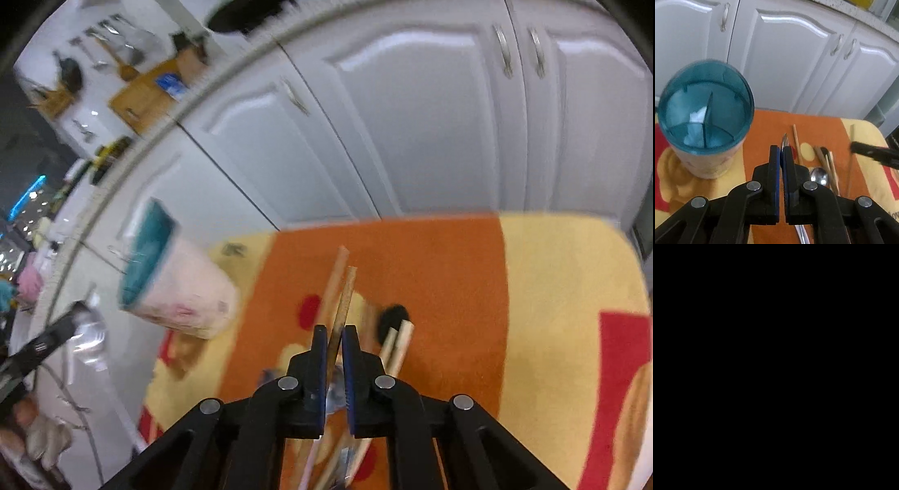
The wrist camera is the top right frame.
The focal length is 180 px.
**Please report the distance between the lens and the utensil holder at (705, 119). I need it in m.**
0.249 m

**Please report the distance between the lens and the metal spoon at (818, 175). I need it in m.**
0.305 m

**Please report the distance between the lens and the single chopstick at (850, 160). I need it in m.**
0.374 m

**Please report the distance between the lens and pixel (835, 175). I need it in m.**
0.331 m

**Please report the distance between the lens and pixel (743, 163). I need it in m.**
0.299 m

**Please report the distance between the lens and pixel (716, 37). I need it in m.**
0.568 m

